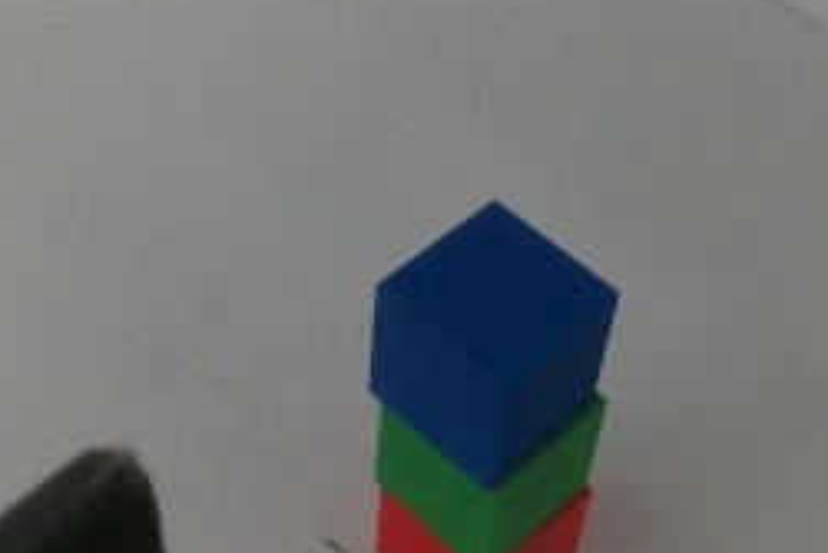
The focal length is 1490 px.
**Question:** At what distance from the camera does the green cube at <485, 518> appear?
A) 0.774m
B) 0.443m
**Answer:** B

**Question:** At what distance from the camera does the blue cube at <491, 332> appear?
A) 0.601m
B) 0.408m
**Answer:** B

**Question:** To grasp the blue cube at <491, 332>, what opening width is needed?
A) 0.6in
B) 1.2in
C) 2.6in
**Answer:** C

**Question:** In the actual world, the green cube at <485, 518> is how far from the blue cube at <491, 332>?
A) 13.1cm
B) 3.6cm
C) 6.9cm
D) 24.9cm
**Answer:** C

